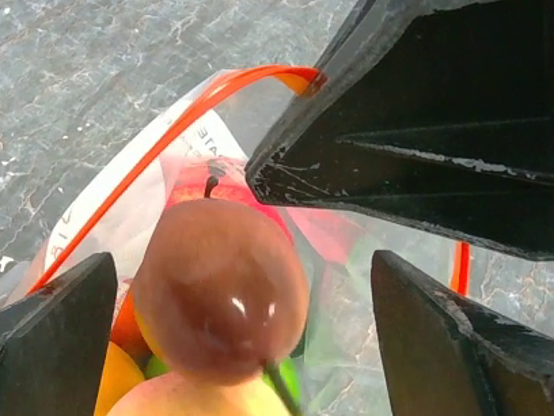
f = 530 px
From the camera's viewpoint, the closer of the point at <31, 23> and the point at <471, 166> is the point at <471, 166>.
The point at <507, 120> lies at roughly 9.7 cm from the camera.
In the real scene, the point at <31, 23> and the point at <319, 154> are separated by 39.8 cm, point to point.
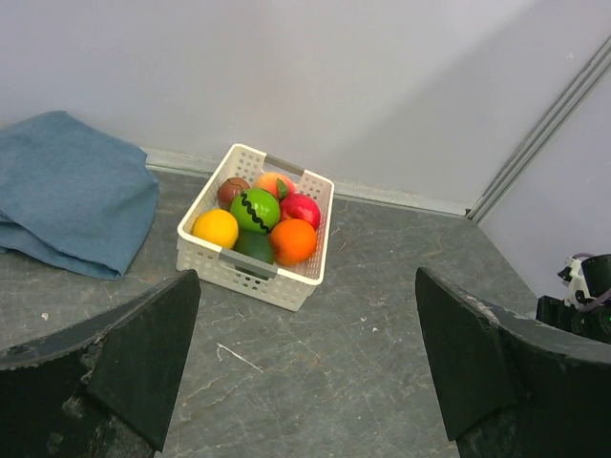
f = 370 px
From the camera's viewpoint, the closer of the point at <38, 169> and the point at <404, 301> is the point at <38, 169>.
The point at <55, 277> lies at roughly 47.0 cm from the camera.
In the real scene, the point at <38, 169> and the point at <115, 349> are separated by 60.3 cm, point to point.
